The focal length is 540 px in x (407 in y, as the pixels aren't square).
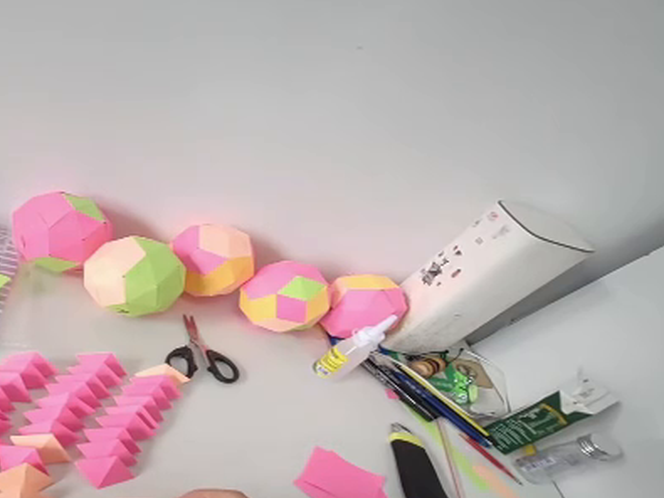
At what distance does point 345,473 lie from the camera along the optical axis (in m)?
0.45

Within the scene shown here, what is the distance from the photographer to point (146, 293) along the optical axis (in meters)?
0.46

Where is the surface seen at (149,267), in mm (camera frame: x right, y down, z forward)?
(-151, 12, 464)

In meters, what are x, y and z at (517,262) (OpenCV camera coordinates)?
(0.164, 0.024, 0.602)

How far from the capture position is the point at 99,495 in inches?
11.85

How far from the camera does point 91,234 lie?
1.580 feet

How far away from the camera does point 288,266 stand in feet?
1.93

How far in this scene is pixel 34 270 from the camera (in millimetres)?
485

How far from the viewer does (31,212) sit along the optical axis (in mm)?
479

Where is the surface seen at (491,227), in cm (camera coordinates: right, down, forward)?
(14.2, -1.9, 62.0)

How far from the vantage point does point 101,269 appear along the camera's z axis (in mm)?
464

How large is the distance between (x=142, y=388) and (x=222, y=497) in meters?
0.17

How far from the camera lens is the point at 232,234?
1.804 feet
